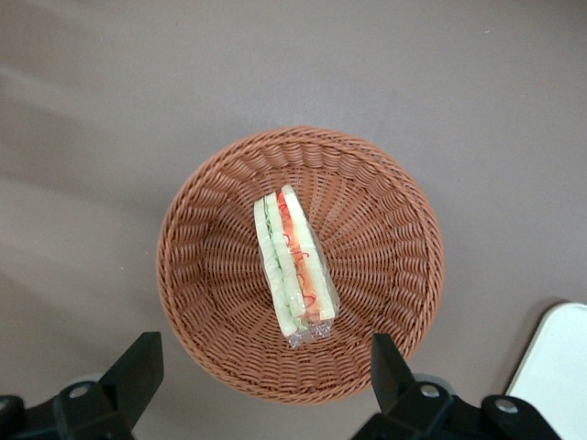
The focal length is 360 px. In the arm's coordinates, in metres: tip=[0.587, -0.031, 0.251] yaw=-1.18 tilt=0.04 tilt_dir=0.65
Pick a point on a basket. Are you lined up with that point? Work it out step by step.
Basket: pixel (371, 219)
Going straight down, the gripper lands at: (283, 263)
Offset right in the image ≈ 0.095 m
Offset up in the image ≈ 0.028 m
Image right, in the arm's axes = (cos(yaw), sin(yaw)) = (cos(-1.18), sin(-1.18)) = (0.381, -0.925)
Image up, in the arm's axes = (-sin(yaw), cos(yaw)) = (0.925, 0.381)
Move = offset right × image right + offset up × image up = 0.095 × (0.381, -0.925) + 0.028 × (0.925, 0.381) = (0.062, -0.077) m
New position = tip + move = (0.587, -0.031) + (0.062, -0.077) = (0.649, -0.108) m
Distance to move = √(0.062² + (-0.077)²) = 0.099 m
Lined up (within 0.02 m)? 0.099 ≥ 0.02, so no
